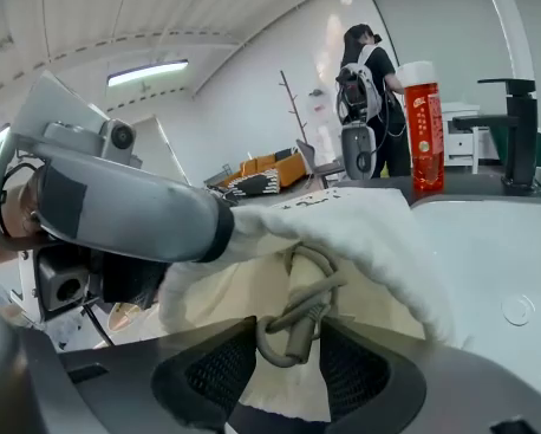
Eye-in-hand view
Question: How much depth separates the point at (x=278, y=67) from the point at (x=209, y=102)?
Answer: 1.24 m.

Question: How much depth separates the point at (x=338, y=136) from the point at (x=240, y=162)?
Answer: 1.75 m.

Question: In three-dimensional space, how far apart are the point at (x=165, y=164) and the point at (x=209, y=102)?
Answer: 1.74 m.

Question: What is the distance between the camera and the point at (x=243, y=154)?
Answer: 3.98 m.

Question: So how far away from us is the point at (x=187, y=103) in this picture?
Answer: 3.83 m.

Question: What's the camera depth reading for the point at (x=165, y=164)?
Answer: 3.80 m.

